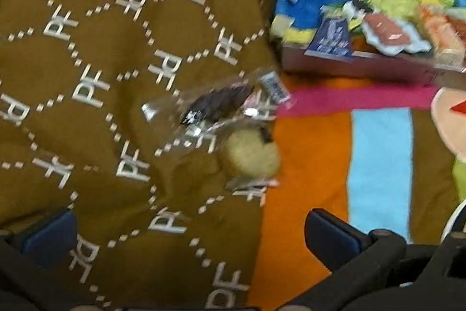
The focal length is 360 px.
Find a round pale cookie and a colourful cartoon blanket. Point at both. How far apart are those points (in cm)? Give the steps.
Round pale cookie: pixel (252, 157), depth ~ 28.2 cm
Colourful cartoon blanket: pixel (380, 176), depth ~ 27.9 cm
Gap across the image ~ 11.8 cm
Depth gap = 28.2 - 27.9 = 0.3 cm
Distance = sqrt(gap across the image**2 + depth gap**2) = sqrt(11.8**2 + 0.3**2) = 11.8 cm
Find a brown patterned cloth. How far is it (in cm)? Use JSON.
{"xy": [19, 80], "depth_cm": 26.6}
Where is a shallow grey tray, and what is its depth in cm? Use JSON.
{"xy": [404, 73], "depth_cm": 31.8}
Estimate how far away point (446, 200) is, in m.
0.265
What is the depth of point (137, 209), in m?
0.256
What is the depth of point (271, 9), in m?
0.399
